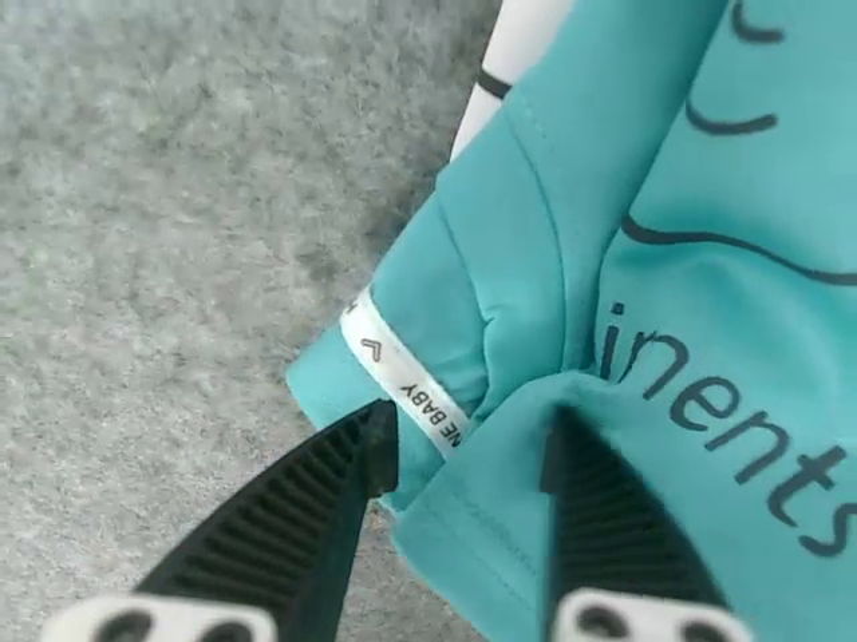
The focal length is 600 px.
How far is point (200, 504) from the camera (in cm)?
21.3
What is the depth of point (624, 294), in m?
0.114
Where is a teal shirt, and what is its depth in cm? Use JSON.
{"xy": [632, 254], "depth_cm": 11.2}
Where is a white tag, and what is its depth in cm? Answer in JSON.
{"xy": [372, 341], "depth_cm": 13.1}
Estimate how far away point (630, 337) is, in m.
0.115
